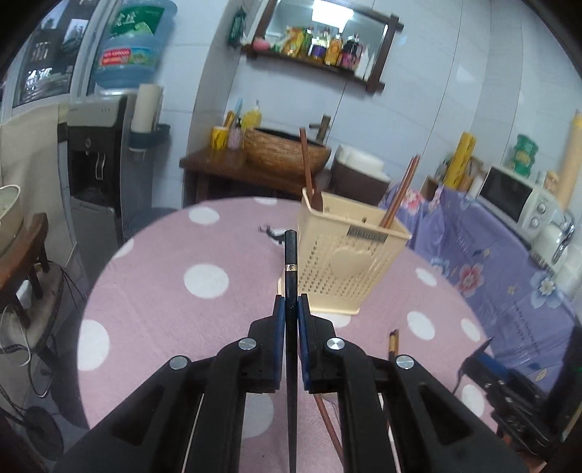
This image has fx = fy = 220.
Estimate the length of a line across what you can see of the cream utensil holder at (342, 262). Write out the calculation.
Physical size ~ 16.8 cm
Edge pixels: (338, 313), (359, 202)
Size in the image = sqrt((359 - 338)**2 + (313 - 202)**2) = 113 px
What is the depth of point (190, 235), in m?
0.39
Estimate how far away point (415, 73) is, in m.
0.85
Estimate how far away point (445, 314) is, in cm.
39.0
